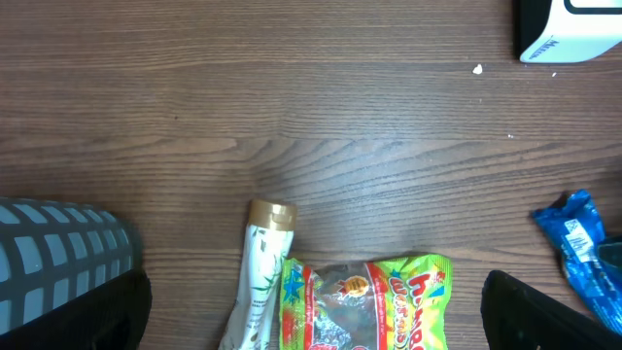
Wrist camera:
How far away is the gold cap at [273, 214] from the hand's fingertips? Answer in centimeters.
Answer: Looks like 21.1 cm.
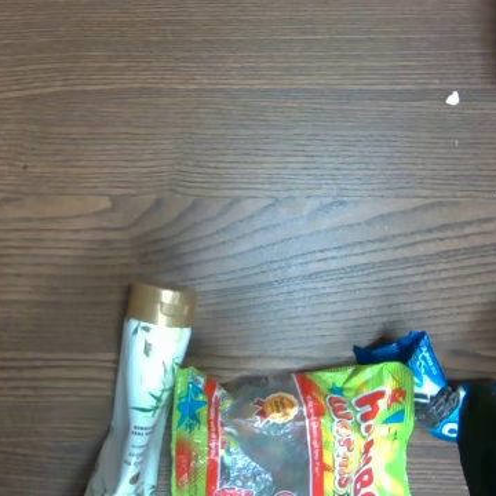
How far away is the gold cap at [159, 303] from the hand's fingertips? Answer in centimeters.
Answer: Looks like 21.1 cm.
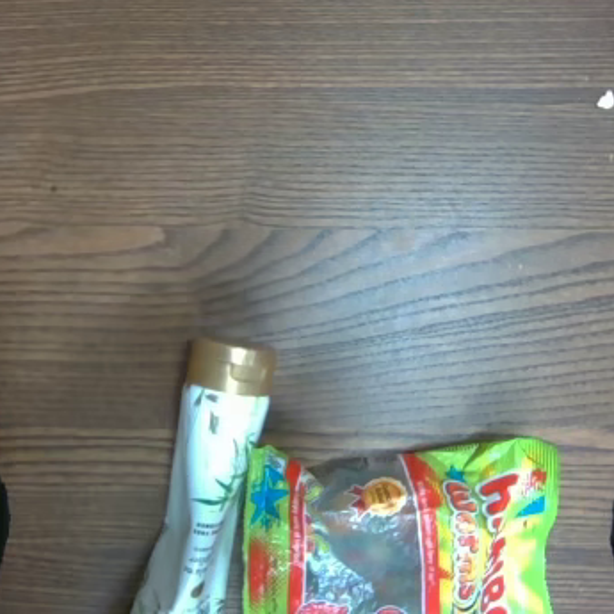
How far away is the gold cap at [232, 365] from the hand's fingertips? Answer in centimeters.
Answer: Looks like 21.0 cm.
